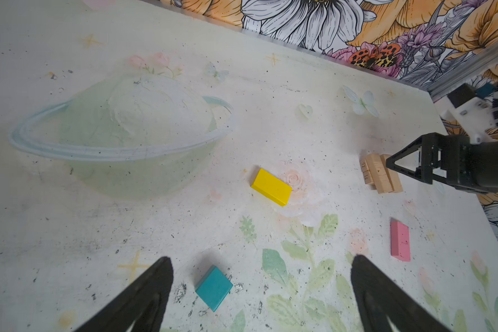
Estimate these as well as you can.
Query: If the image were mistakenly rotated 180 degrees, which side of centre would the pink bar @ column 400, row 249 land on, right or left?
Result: Left
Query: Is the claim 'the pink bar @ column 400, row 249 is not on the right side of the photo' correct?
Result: No
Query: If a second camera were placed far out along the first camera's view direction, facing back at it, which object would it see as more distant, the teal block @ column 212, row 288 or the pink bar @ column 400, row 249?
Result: The teal block
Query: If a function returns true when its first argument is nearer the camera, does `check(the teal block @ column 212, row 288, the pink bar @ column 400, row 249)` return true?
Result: Yes
